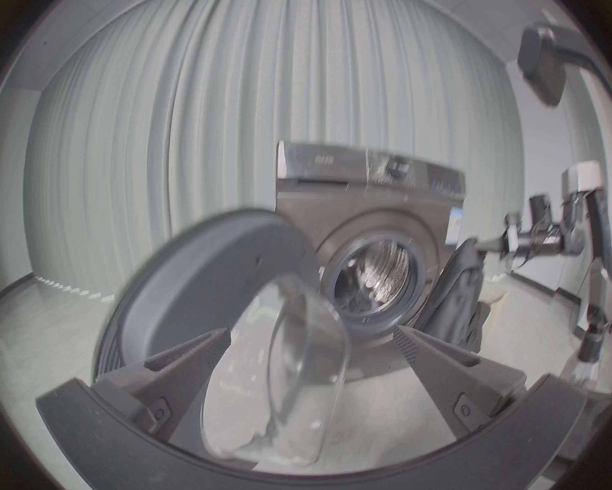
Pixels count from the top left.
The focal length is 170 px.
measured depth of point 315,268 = 14.5 inches
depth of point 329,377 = 12.0 inches
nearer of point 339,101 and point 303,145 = Point 303,145
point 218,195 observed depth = 34.3 inches
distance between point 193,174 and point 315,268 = 35.0 inches
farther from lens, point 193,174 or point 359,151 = Point 193,174
